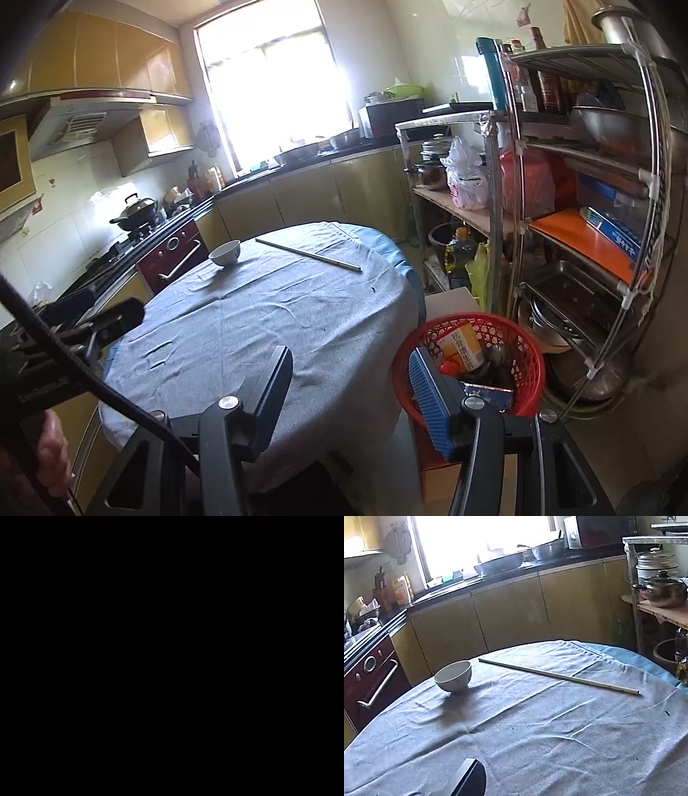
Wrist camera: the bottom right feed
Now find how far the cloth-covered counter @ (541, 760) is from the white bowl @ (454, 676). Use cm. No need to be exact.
42 centimetres.
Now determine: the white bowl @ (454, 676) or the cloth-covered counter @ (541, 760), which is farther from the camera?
The white bowl.
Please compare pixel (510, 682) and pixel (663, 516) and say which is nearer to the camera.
Pixel (510, 682).
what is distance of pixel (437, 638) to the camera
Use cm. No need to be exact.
177 centimetres.
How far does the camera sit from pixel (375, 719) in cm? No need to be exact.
79 centimetres.
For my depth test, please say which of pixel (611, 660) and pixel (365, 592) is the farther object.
Pixel (365, 592).
